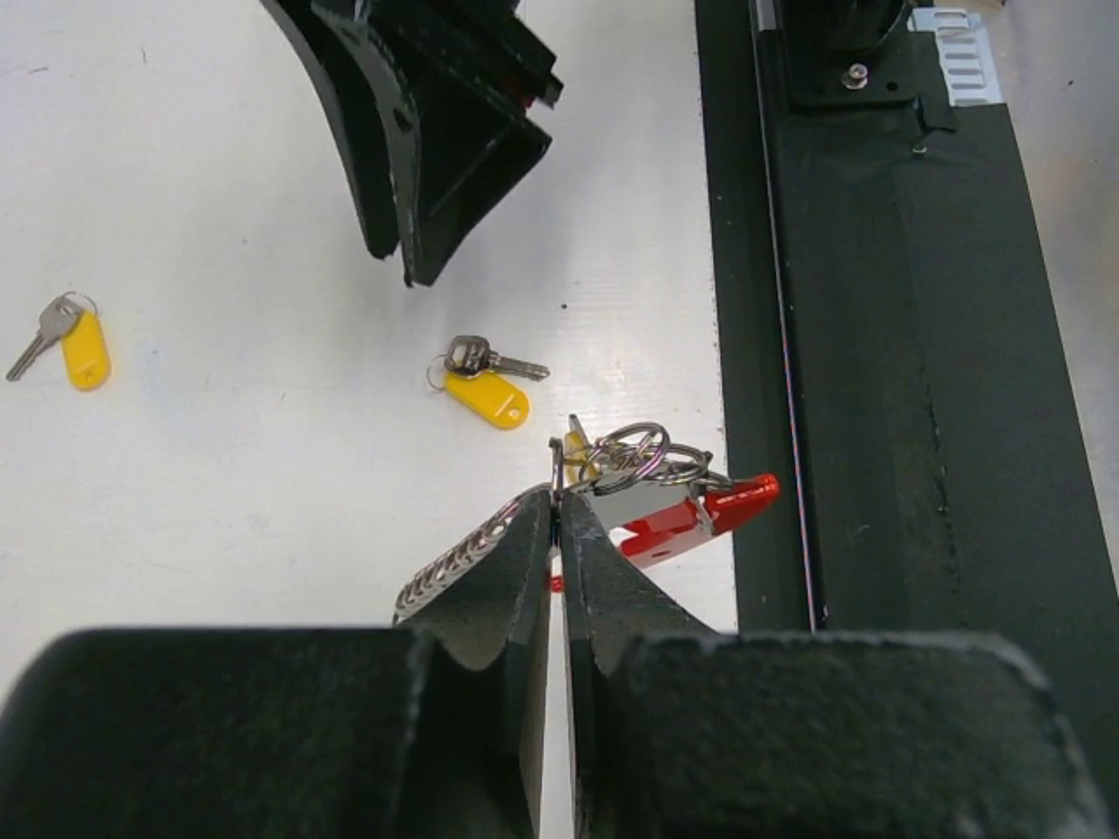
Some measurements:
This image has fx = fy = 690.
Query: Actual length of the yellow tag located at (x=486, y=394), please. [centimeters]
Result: roughly 3.7 centimeters
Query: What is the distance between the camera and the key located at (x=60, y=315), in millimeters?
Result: roughly 371 millimeters
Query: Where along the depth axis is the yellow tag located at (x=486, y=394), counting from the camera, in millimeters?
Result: roughly 342 millimeters
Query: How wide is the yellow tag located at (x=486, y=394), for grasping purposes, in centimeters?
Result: roughly 2.2 centimeters
